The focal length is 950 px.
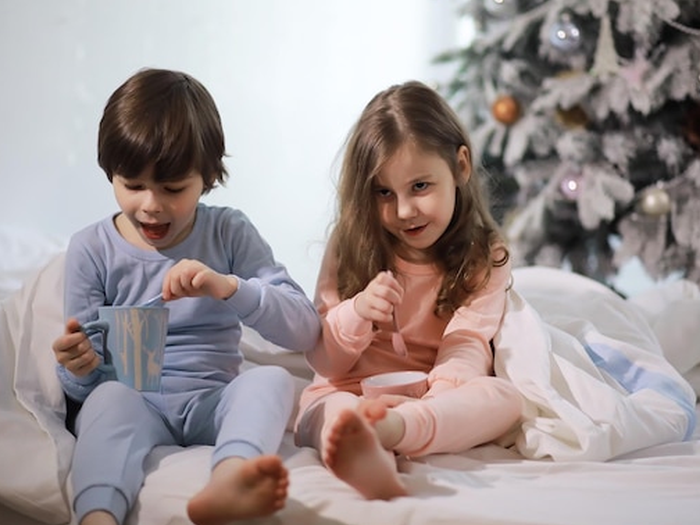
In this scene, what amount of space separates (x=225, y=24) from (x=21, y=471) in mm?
2341

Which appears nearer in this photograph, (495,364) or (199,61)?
(495,364)

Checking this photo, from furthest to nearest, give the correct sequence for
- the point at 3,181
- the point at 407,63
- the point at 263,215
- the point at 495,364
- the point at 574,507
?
the point at 407,63, the point at 263,215, the point at 3,181, the point at 495,364, the point at 574,507

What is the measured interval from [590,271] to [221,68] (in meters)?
1.48

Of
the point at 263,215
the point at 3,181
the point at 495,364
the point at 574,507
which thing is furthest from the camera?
the point at 263,215

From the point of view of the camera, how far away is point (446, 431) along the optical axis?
1352 millimetres

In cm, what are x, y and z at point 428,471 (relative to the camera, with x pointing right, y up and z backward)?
(11, -29, -130)

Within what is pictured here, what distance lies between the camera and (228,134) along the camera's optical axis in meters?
3.41

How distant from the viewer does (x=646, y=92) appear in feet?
9.78

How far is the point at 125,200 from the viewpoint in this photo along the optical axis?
1.44 meters

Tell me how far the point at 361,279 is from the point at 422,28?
2.79 m

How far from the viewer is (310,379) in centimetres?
182

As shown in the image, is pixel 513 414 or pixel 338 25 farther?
pixel 338 25

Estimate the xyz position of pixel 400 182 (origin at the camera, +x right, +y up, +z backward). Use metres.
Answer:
(0.09, 0.14, -1.60)

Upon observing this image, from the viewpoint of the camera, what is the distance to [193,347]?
152 centimetres

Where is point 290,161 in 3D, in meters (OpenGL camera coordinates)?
(-0.23, 0.39, -3.62)

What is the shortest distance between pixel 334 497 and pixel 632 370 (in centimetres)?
76

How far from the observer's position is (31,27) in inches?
115

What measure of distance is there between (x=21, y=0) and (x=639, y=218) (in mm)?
2082

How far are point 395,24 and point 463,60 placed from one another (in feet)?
2.41

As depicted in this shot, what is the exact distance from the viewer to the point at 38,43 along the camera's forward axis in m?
2.94

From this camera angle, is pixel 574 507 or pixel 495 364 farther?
pixel 495 364

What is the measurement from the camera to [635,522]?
3.41 ft
